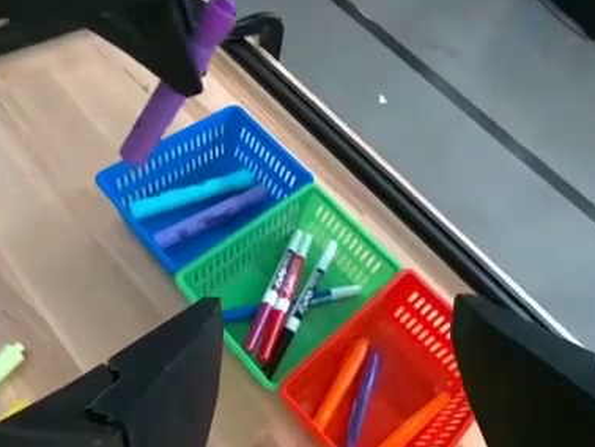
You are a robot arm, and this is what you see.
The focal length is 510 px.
toward the smooth cylindrical purple marker seen at [214, 25], the camera-relative depth direction for the red basket seen at [403, 321]: closer
toward the green basket seen at [229, 274], the camera-relative depth direction for the smooth cylindrical purple marker seen at [214, 25]: farther
From the camera's view, relative to the red basket seen at [403, 321], the smooth cylindrical purple marker seen at [214, 25] is on the left.
In this shot, the vertical image direction of the green basket seen at [229, 274] with respect to the smooth cylindrical purple marker seen at [214, 25] is down.
Measured against the red basket seen at [403, 321], the green basket seen at [229, 274] falls to the left in the image.
